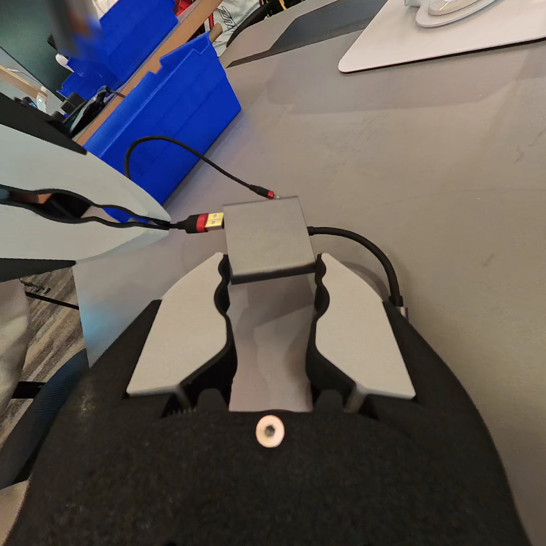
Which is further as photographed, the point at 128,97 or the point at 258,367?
the point at 128,97

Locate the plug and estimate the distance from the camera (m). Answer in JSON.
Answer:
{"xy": [206, 222], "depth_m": 0.153}

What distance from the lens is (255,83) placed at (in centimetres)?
42.9

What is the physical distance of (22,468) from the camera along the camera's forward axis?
318 millimetres

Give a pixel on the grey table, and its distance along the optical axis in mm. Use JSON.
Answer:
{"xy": [413, 147], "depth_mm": 191}

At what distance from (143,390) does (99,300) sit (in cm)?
36.2

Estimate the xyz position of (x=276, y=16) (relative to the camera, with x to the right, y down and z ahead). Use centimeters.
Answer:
(0.9, -62.6, 55.8)

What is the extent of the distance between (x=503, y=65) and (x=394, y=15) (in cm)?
19.4

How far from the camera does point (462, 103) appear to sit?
0.187 meters

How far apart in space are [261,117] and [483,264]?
35.3cm

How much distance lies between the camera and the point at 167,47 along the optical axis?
0.596 meters

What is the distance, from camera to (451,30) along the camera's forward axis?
8.89 inches

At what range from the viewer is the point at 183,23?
59.7cm

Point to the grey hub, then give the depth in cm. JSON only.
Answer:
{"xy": [266, 233], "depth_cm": 14.4}

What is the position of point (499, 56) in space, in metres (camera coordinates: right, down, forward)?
(0.187, -0.179, 0.189)

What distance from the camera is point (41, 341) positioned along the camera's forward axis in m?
2.183

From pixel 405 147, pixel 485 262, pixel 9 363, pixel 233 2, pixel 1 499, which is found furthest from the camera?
pixel 233 2

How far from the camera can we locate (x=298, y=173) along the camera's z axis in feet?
0.821

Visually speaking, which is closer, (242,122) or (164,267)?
(164,267)
